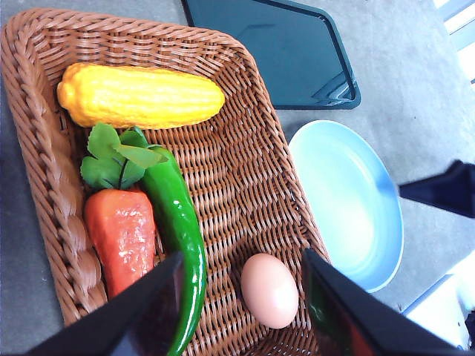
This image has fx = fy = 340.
### I'd like to know the width of the orange-yellow corn cob.
4.5 cm.

### I'd like to know the width of the pinkish-brown egg.
4.4 cm.

### Depth-wise, the pinkish-brown egg or the red-orange carrot: which comes first?
The red-orange carrot.

### Give an estimate of the overall length of the orange-yellow corn cob.
13.3 cm.

### Give the depth of the orange-yellow corn cob relative to the camera.
23.9 cm.

